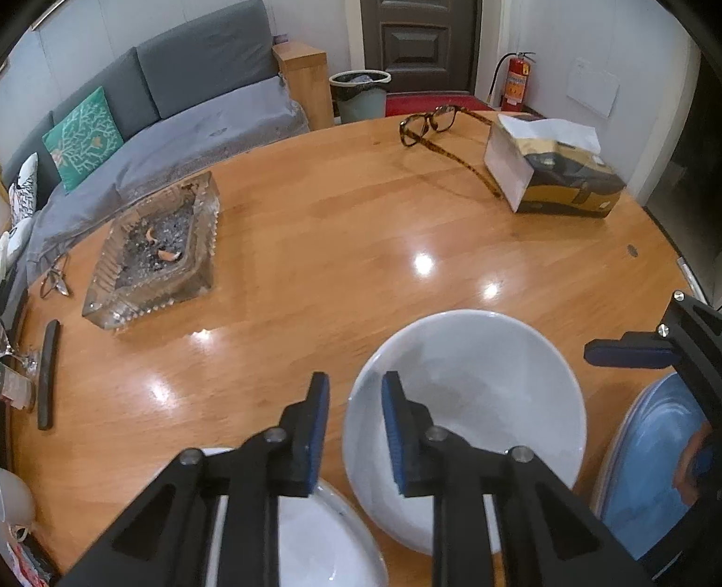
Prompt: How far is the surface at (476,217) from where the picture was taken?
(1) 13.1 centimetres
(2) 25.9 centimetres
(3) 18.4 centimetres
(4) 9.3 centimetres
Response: 2

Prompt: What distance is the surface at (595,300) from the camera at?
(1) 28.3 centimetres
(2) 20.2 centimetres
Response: 2

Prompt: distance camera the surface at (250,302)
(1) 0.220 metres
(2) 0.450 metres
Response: 1

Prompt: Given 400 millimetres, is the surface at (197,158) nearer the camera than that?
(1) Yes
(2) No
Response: 2

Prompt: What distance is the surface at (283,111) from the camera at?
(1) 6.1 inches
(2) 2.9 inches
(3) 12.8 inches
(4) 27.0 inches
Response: 4

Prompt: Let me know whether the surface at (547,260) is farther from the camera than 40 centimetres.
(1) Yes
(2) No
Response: 2

